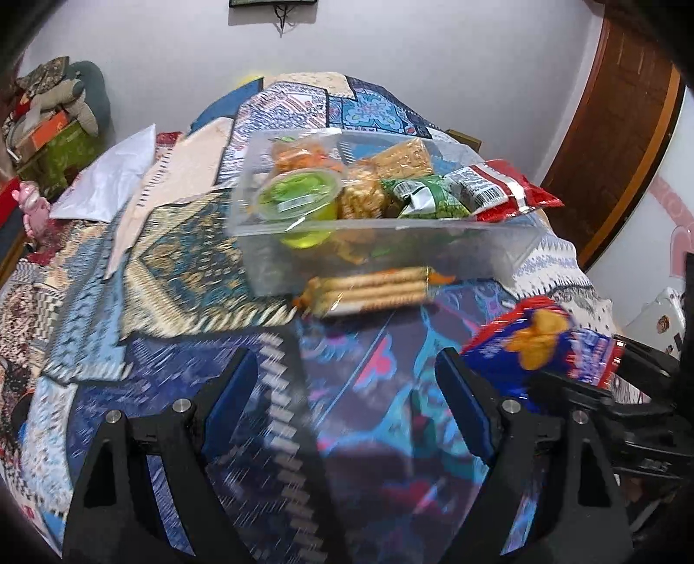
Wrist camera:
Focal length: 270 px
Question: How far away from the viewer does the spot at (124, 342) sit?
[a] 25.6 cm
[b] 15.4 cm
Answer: [b] 15.4 cm

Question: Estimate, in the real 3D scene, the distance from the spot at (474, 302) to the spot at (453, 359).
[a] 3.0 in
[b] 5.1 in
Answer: [b] 5.1 in

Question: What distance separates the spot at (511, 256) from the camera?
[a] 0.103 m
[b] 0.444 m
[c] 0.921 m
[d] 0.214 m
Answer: [d] 0.214 m

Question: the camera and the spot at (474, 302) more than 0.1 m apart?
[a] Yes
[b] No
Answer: [a] Yes

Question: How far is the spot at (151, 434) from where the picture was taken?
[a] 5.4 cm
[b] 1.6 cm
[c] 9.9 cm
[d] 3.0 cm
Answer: [a] 5.4 cm

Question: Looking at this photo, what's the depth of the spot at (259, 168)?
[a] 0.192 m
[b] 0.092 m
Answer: [a] 0.192 m

